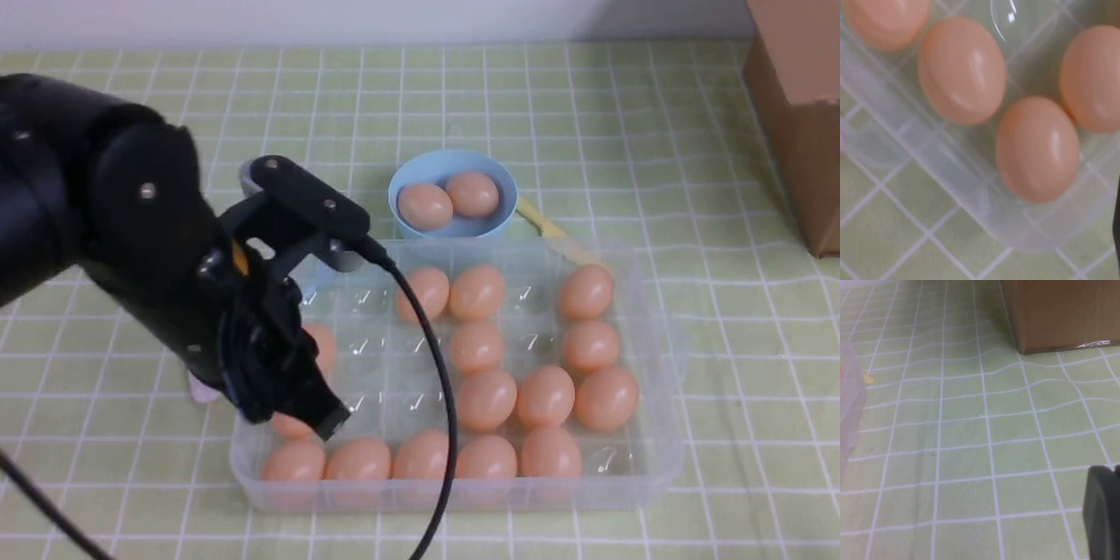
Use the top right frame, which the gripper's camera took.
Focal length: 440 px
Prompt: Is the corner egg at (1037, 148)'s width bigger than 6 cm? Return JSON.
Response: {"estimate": false}

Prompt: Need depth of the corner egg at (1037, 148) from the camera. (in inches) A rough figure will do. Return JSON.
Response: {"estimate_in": 9}

